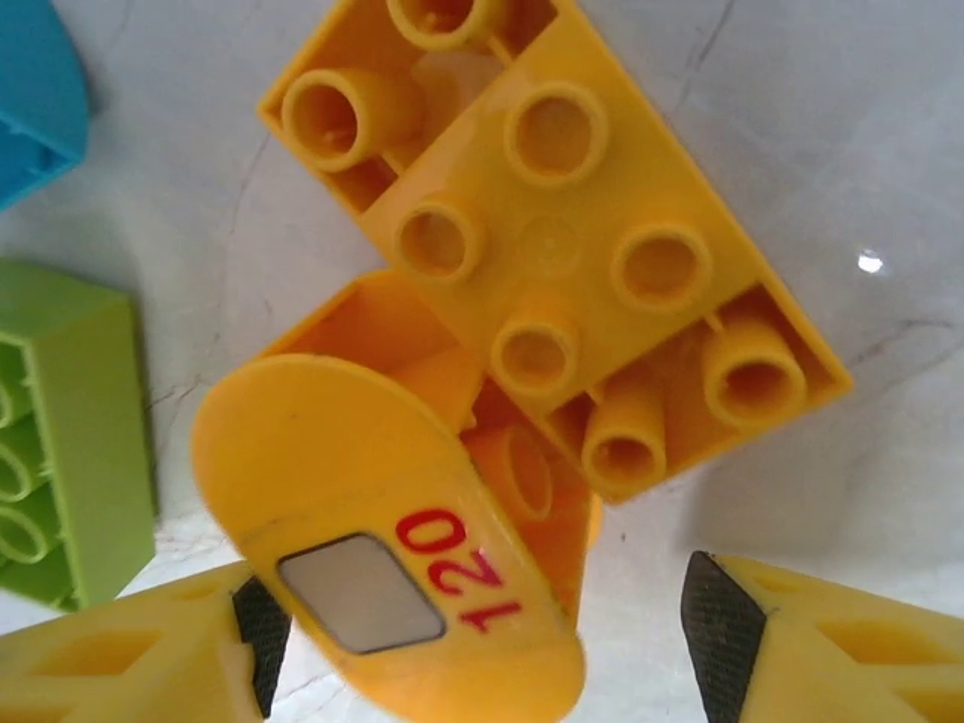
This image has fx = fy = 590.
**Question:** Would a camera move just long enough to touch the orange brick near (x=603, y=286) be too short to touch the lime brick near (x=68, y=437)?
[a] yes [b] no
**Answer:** a

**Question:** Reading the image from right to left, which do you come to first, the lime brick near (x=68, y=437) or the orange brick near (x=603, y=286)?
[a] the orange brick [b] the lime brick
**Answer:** a

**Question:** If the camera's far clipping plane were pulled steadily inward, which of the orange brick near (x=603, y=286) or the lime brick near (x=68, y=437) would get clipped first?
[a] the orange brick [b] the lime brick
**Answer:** b

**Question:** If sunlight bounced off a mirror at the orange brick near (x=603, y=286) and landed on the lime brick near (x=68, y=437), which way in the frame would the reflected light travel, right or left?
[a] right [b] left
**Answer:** b

